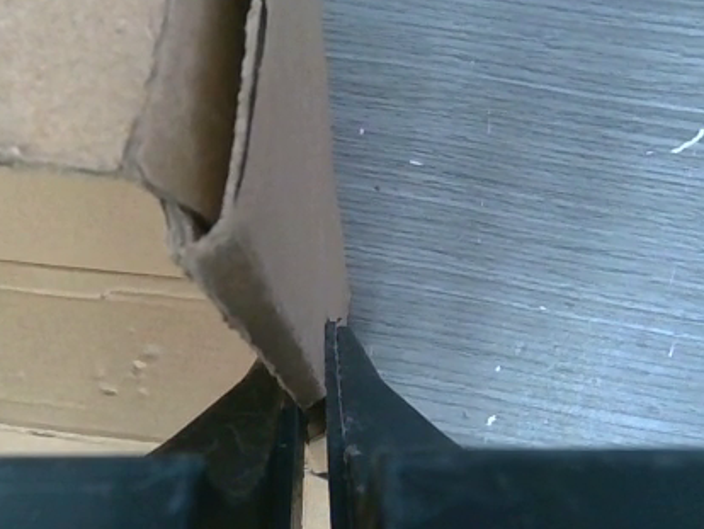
Quick one: point [230, 444] nearer the lens than point [58, 380]? Reply YES or NO.
YES.

Find which of point [135, 159] and point [521, 94] lies farther from the camera.
Point [521, 94].

Compare the depth of point [427, 368] and point [116, 157]; which is closer to the camera?
Point [116, 157].

If I'm looking through this camera, how far away is point [624, 278]?
0.22 m.

